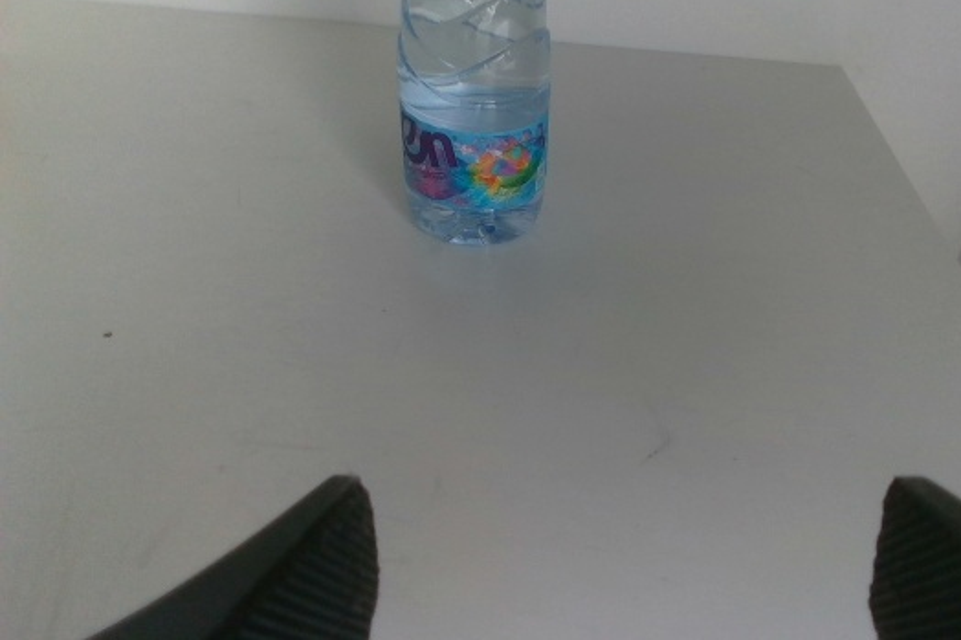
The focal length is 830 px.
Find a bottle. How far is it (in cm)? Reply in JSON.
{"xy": [474, 35], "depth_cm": 32.4}
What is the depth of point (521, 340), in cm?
33.4
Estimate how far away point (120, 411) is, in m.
0.28
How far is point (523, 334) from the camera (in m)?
0.34
